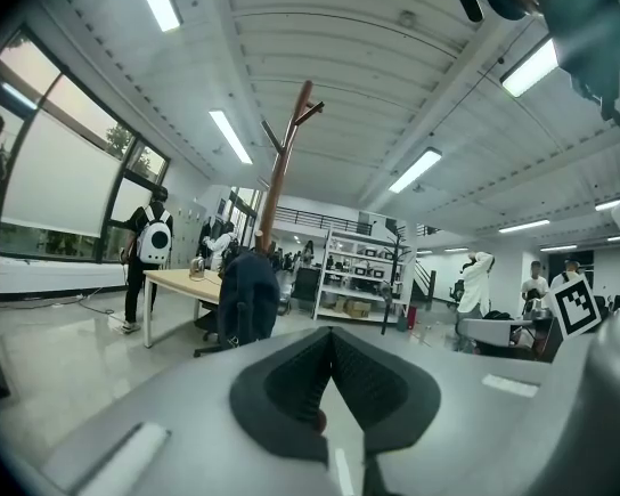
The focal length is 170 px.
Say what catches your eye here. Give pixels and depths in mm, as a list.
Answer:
- cap (250, 295): 320 mm

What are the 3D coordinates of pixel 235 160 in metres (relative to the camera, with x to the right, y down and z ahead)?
(-1.611, -1.840, 3.316)

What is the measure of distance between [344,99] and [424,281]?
6429 millimetres

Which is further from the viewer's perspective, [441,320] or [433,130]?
[441,320]

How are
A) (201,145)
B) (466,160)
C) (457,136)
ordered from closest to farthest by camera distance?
1. (457,136)
2. (466,160)
3. (201,145)

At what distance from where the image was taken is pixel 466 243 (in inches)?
167.63

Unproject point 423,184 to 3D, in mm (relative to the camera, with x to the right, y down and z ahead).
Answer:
(2026, -1169, 2598)

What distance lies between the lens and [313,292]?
3534 mm

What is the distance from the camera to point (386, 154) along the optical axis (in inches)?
86.36

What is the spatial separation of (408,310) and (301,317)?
2344mm

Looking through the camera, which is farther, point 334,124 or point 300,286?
point 300,286

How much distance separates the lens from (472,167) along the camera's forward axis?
5.668 ft

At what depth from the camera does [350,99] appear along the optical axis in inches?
57.30

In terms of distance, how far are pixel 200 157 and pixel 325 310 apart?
4.304 m

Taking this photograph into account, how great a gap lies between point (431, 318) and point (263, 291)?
5.435m

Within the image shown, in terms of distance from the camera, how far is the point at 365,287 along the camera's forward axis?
4078mm

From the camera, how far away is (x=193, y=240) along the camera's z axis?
3412 mm

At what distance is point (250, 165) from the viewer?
11.385 feet
